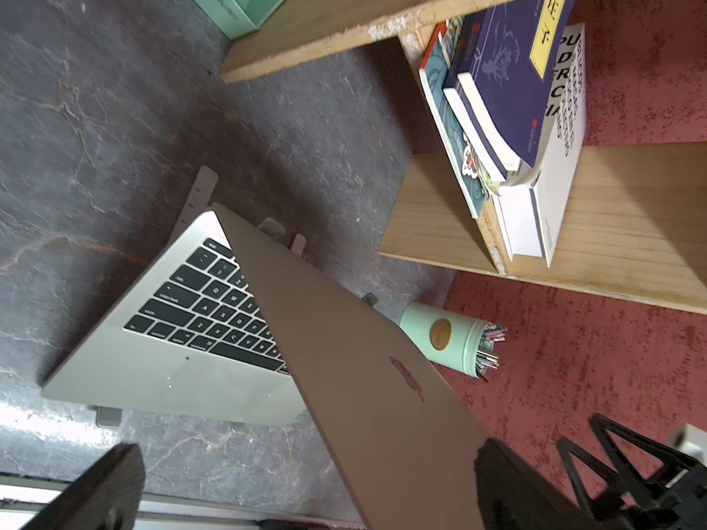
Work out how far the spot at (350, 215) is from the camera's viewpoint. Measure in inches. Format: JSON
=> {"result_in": 21.9}
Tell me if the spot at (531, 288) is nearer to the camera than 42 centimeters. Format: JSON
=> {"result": false}
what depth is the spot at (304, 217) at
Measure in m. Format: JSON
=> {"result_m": 0.472}
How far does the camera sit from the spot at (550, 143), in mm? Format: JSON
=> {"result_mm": 385}
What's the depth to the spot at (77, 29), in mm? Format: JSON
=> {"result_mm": 235}
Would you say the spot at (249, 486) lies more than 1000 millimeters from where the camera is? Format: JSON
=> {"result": false}
